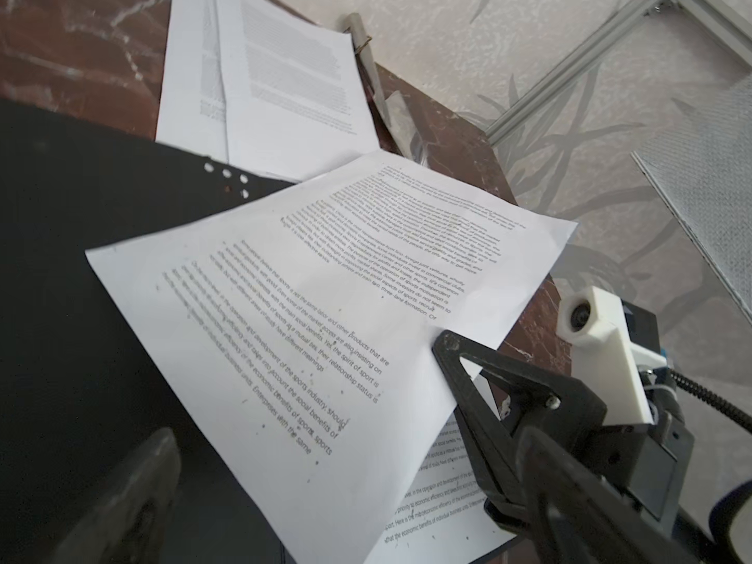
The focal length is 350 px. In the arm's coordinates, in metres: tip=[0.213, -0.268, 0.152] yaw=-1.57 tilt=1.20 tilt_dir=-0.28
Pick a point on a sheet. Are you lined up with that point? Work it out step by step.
Sheet: at (288, 305)
Where the gripper would land if lowered straight down: (189, 494)
Offset right in the picture ≈ 0.025 m
Offset up in the picture ≈ 0.092 m
Picture right, in the arm's axes = (cos(yaw), sin(yaw)) = (cos(-1.57), sin(-1.57)) = (0.001, -1.000)
Picture up, in the arm's axes = (-sin(yaw), cos(yaw)) = (1.000, 0.001)
Move = offset right × picture right + offset up × picture up = 0.025 × (0.001, -1.000) + 0.092 × (1.000, 0.001) = (0.092, -0.025) m
New position = tip + move = (0.213, -0.268) + (0.092, -0.025) = (0.305, -0.293) m
Length of the move = √(0.092² + (-0.025)²) = 0.095 m
Lined up (within 0.02 m)? 0.095 ≥ 0.02, so no
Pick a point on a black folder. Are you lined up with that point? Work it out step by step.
Black folder: at (7, 385)
Where the gripper would land if lowered straight down: (189, 494)
Offset right in the picture ≈ -0.092 m
Offset up in the picture ≈ 0.037 m
Picture right, in the arm's axes = (cos(yaw), sin(yaw)) = (cos(-1.57), sin(-1.57)) = (0.001, -1.000)
Picture up, in the arm's axes = (-sin(yaw), cos(yaw)) = (1.000, 0.001)
Move = offset right × picture right + offset up × picture up = -0.092 × (0.001, -1.000) + 0.037 × (1.000, 0.001) = (0.037, 0.092) m
New position = tip + move = (0.213, -0.268) + (0.037, 0.092) = (0.250, -0.176) m
Length of the move = √(0.037² + 0.092²) = 0.099 m
Lined up (within 0.02 m)? 0.099 ≥ 0.02, so no
